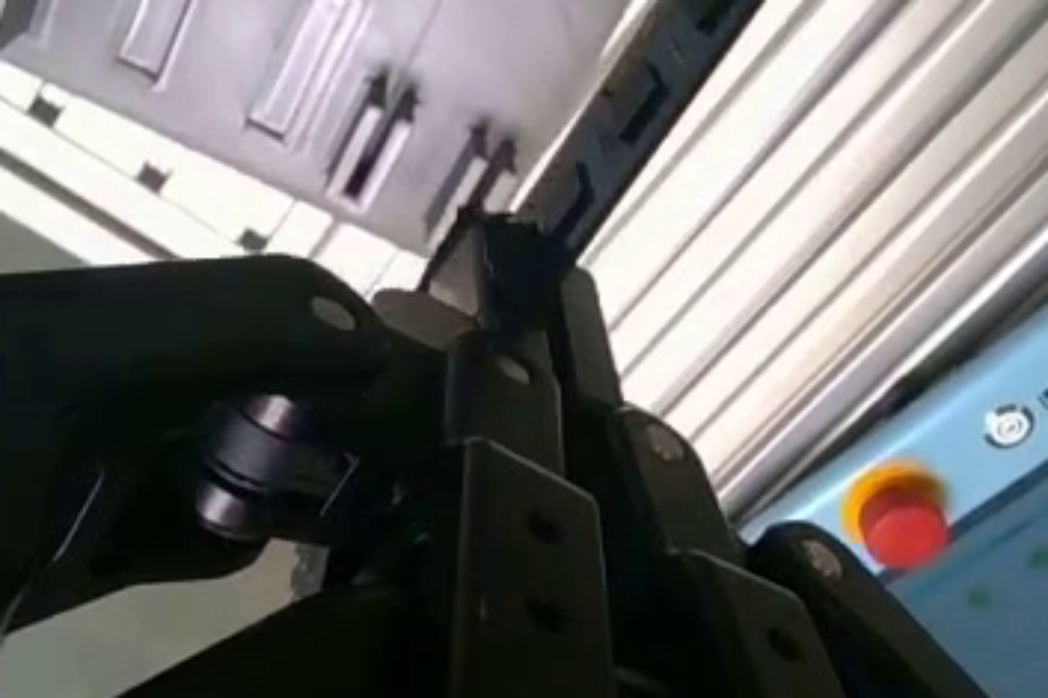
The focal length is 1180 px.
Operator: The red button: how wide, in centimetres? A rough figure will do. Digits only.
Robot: 3
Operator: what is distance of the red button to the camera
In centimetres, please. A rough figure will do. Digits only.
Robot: 40
